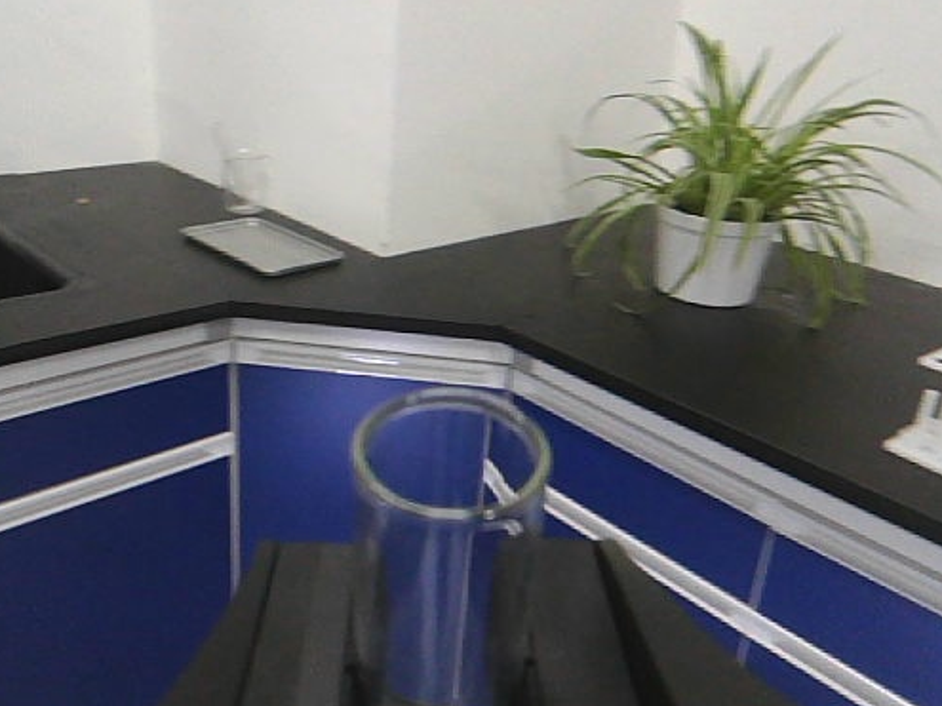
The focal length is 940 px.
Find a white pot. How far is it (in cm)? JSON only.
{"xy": [726, 282], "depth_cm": 130.2}
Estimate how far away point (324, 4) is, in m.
1.37
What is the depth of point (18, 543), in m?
1.14
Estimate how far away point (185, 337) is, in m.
1.20
